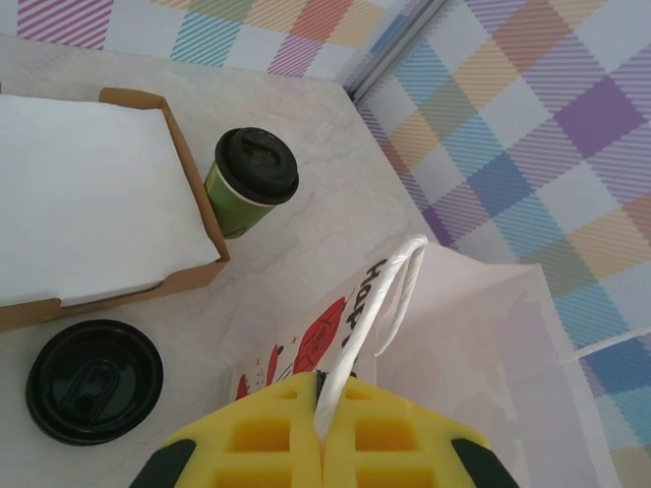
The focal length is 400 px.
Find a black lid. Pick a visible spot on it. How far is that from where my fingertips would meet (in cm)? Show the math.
Where the fingertips would meet: at (323, 396), depth ≈ 9.3 cm
Black lid: at (96, 376), depth ≈ 30.5 cm
Ahead = object depth − fingertip depth = 30.5 − 9.3 = 21.2 cm
Right of the fingertips ≈ -17.3 cm
Down from the fingertips ≈ 6.6 cm
Distance = √(ahead² + right² + down²) = √(21.2² + (-17.3)² + 6.6²) = 28.1 cm
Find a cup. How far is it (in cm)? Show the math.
Location: (251, 178)
Edges: (210, 201), (285, 145)
Size in the image = √((285 − 210)² + (201 − 145)²) = 94 px
Actual size ≈ 9.4 cm
Distance = focal length × actual size ÷ size in the image = 400 × 9.4 ÷ 94 = 40.0 cm
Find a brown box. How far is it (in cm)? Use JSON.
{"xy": [42, 310], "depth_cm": 29.5}
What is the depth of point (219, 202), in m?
0.397
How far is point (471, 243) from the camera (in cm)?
77.4
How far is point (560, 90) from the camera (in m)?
0.630
